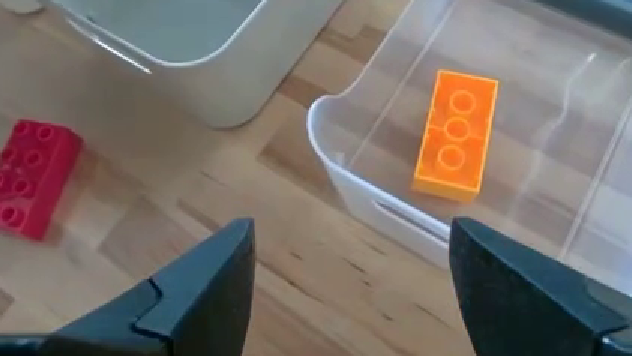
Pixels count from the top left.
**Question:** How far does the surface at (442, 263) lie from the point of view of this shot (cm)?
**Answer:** About 25.4 cm.

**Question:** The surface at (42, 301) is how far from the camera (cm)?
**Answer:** About 26.2 cm.

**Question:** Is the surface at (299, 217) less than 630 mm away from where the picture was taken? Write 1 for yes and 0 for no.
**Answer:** 1

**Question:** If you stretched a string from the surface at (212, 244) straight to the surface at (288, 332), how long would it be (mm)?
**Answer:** About 172 mm.

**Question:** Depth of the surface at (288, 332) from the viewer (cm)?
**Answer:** About 25.0 cm.

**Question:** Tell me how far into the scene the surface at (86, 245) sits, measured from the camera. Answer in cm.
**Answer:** About 27.2 cm.

